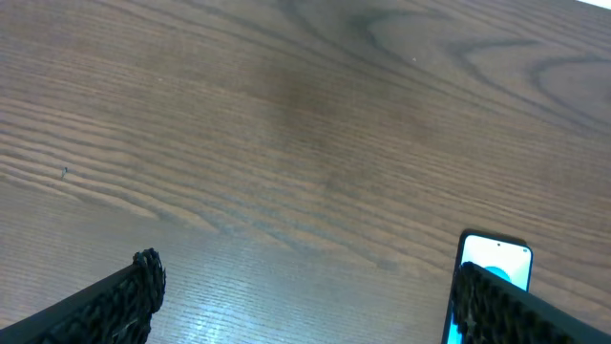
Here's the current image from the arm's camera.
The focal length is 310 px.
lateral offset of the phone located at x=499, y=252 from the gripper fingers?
7.8 inches right.
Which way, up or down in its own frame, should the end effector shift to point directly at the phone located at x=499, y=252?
Down.
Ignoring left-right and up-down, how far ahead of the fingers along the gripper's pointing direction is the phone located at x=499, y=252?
Roughly 7.0 inches.
